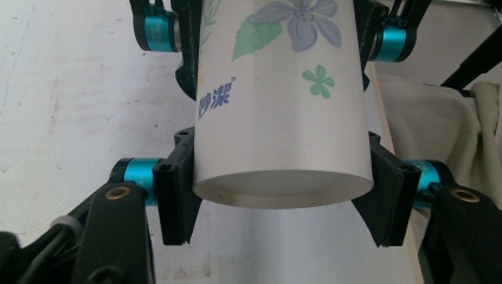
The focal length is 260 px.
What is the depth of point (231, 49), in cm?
6.3
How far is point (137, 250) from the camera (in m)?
0.050
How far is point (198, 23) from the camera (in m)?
0.078
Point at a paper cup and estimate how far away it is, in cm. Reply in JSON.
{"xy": [283, 144], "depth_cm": 5.7}
